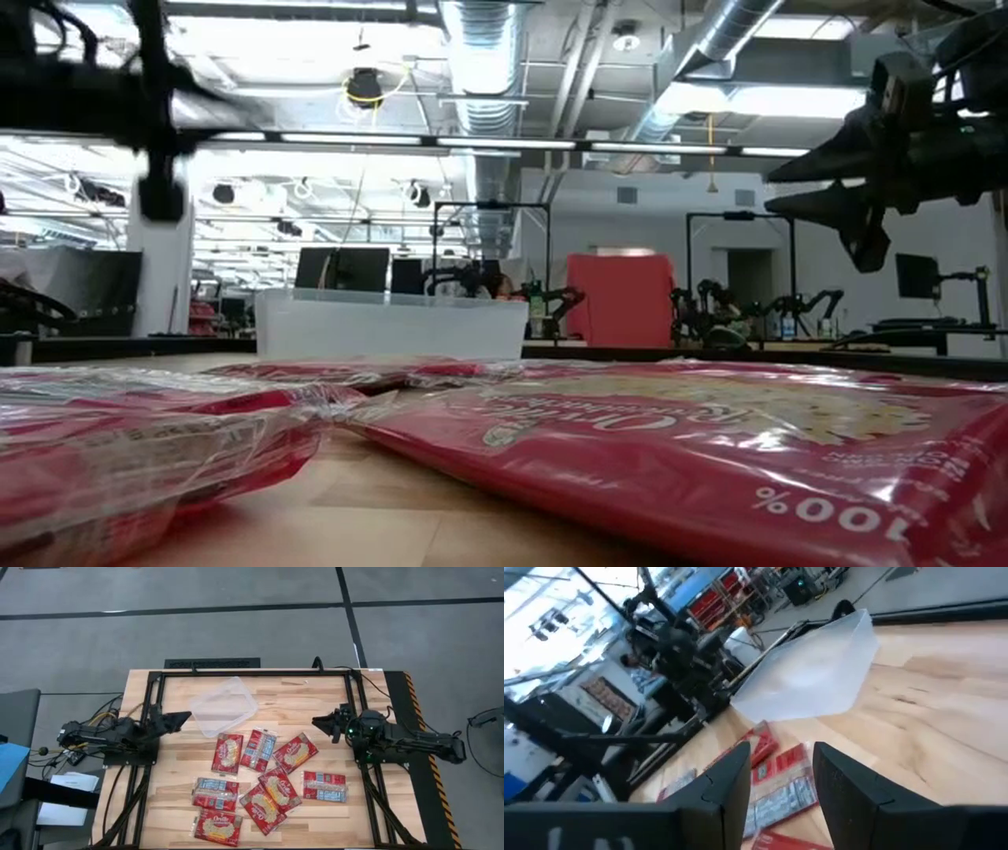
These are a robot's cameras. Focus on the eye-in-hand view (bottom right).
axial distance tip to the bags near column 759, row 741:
29.2 cm
